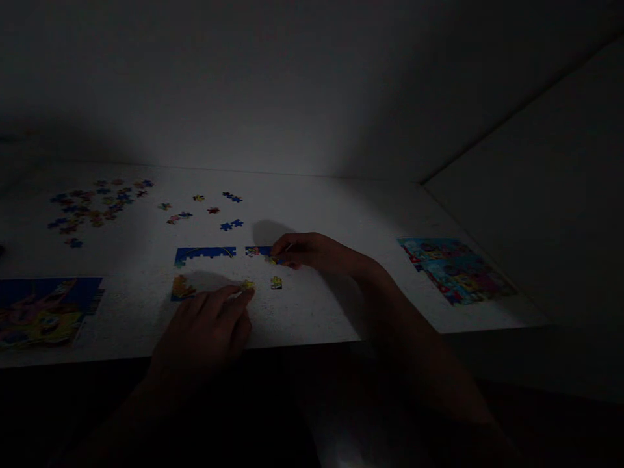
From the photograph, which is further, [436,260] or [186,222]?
[436,260]

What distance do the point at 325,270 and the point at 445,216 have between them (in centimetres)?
39.5

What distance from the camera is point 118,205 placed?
0.29 meters

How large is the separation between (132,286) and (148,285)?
0.80 inches

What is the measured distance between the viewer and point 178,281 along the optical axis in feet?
0.83

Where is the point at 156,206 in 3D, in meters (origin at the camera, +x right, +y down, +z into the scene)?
(-0.280, -0.066, 0.315)

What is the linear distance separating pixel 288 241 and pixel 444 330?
26.6 cm

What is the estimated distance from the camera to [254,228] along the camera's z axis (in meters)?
0.35

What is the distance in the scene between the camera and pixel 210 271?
27.8cm

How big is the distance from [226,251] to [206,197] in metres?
0.16

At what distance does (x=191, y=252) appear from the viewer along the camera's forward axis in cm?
28.6

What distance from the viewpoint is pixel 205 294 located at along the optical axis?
8.62 inches

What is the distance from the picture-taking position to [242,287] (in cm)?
27.1

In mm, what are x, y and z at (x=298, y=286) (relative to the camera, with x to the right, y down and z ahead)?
(-22, 106, 311)

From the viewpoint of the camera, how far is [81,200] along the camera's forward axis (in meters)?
0.27

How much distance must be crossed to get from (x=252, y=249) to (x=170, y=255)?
5.04 inches

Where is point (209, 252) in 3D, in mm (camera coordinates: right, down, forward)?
(-163, 39, 297)

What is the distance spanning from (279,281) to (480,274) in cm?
38.2

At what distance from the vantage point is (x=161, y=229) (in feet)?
0.96

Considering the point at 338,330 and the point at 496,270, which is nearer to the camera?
the point at 338,330
